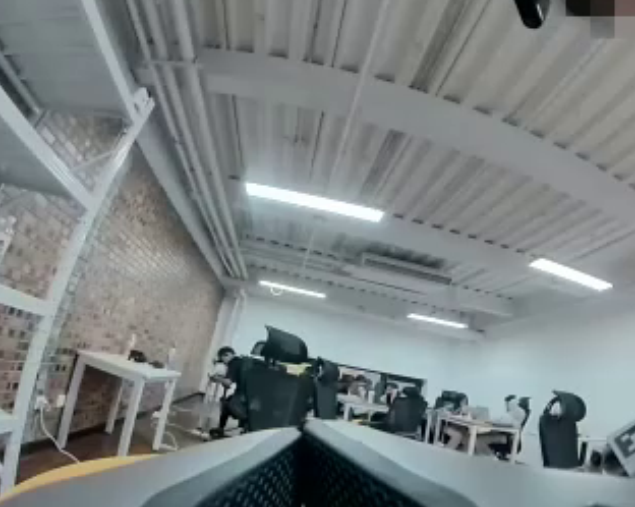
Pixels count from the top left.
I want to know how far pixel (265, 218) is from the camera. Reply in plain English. Close to 4.06 m.
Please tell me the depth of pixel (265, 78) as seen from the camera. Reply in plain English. Depth: 1.83 m.
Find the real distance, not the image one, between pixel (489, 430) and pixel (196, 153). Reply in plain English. About 4.37 m apart.
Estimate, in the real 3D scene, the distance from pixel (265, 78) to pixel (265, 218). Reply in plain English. Roughly 2.36 m.
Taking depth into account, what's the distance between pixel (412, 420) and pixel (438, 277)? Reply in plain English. roughly 2.10 m
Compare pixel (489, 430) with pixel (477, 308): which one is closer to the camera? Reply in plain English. That's pixel (489, 430).
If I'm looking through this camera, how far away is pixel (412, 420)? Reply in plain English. Roughly 3.11 m.
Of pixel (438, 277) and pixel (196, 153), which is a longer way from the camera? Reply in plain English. Pixel (438, 277) is deeper.
